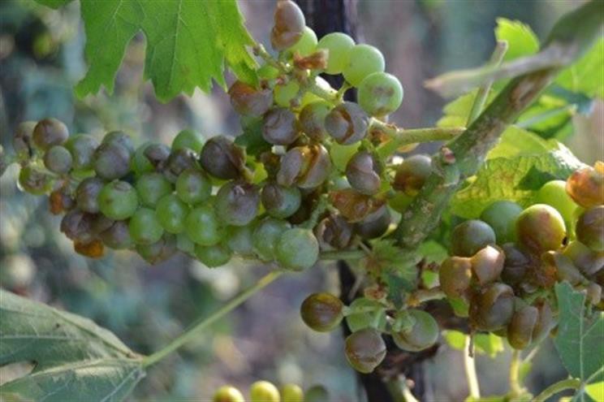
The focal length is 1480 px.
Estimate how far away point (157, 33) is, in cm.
48.0
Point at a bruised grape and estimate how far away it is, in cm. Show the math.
Pixel: (417, 332)
Endpoints: (400, 348), (433, 317)
Span in pixels = √((433 - 400)² + (348 - 317)²) = 45 px
Real span ≈ 1.3 cm
Distance from the camera = focal length · real span / span in pixels = 1480 · 1.3 / 45 = 42.8 cm
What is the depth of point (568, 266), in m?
0.399
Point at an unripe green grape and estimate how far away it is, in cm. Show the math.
Pixel: (541, 228)
Endpoints: (516, 219), (564, 237)
Span in pixels = √((564 - 516)² + (237 - 219)²) = 51 px
Real span ≈ 1.4 cm
Distance from the camera = focal length · real span / span in pixels = 1480 · 1.4 / 51 = 40.6 cm
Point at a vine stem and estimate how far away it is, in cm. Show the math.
Pixel: (210, 320)
Endpoints: (144, 365), (282, 271)
Span in pixels = √((282 - 144)² + (365 - 271)²) = 167 px
Real span ≈ 5.5 cm
Distance from the camera = focal length · real span / span in pixels = 1480 · 5.5 / 167 = 48.7 cm
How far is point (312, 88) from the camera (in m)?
0.413
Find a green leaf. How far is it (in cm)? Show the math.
Pixel: (514, 179)
Endpoints: (450, 206), (574, 156)
Span in pixels = √((574 - 450)² + (206 - 156)²) = 134 px
Real span ≈ 4.0 cm
Distance from the camera = focal length · real span / span in pixels = 1480 · 4.0 / 134 = 44.2 cm
